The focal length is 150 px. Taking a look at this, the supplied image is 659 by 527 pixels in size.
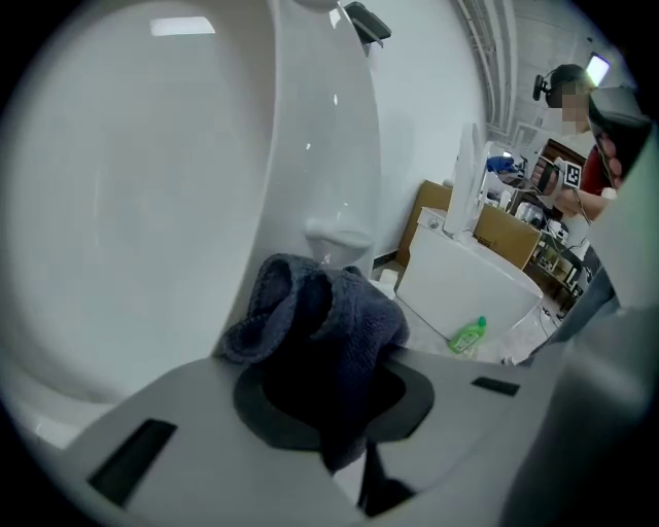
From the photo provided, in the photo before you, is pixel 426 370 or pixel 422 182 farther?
pixel 422 182

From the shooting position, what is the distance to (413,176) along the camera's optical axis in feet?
2.657

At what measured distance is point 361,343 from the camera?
7.7 centimetres

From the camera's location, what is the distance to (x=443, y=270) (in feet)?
1.994

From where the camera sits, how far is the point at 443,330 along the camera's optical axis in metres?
0.631

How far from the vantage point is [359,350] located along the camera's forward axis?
0.248 ft

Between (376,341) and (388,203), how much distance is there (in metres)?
0.838

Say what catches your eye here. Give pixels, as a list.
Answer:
- bunched cloth (319, 323)
- raised seat (144, 196)

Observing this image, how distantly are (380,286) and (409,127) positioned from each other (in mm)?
847

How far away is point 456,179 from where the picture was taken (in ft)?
1.557

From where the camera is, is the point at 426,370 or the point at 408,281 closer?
the point at 426,370

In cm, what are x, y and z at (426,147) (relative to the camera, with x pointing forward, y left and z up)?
(74.6, -59.8, 69.9)

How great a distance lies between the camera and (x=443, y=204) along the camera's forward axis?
0.841 meters

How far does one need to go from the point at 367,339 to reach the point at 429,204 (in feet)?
3.716

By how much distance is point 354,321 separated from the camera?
81 mm

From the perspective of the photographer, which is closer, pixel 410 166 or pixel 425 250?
pixel 425 250

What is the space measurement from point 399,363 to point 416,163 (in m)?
1.049

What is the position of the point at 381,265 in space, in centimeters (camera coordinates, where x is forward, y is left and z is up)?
(109.7, -37.3, -3.5)
